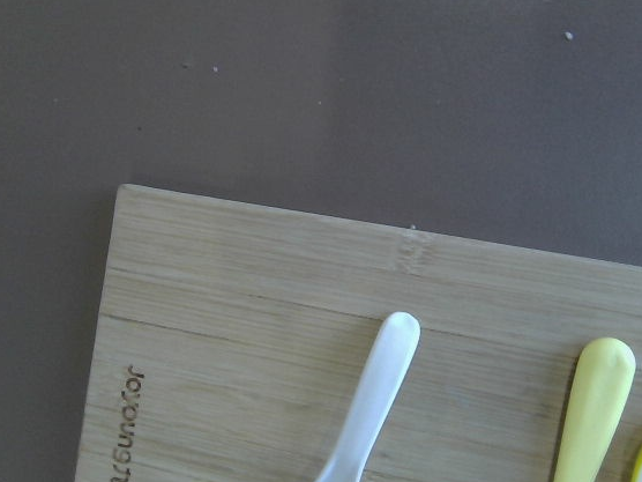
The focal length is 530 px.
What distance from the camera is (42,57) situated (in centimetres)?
28.4

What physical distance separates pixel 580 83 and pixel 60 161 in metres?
0.258

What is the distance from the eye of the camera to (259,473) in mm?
248

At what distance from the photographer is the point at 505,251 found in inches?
8.95

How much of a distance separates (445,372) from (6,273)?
23.2 cm

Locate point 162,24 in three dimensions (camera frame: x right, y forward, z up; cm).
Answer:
(-8.0, 27.1, 10.9)

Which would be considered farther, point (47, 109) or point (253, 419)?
point (47, 109)

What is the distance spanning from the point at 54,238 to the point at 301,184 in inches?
5.30

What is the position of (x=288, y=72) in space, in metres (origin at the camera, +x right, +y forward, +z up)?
(-0.016, 0.260, 0.082)

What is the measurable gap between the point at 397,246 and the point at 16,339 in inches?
8.20

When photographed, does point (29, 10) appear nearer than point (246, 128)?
No

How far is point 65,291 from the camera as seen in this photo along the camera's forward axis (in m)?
0.283

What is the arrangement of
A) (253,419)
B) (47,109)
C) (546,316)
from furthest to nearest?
(47,109)
(253,419)
(546,316)

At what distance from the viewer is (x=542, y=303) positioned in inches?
8.82

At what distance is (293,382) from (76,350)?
12.1cm

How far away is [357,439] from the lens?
0.222m

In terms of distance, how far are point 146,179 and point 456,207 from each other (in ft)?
0.509

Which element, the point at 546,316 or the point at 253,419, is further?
the point at 253,419

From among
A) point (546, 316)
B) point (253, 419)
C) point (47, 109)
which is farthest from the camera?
point (47, 109)

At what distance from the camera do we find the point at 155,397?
0.256 meters

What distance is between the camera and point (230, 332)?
0.249 meters

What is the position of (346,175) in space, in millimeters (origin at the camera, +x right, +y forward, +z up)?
(12, 255, 32)

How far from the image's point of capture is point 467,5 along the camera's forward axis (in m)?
0.244
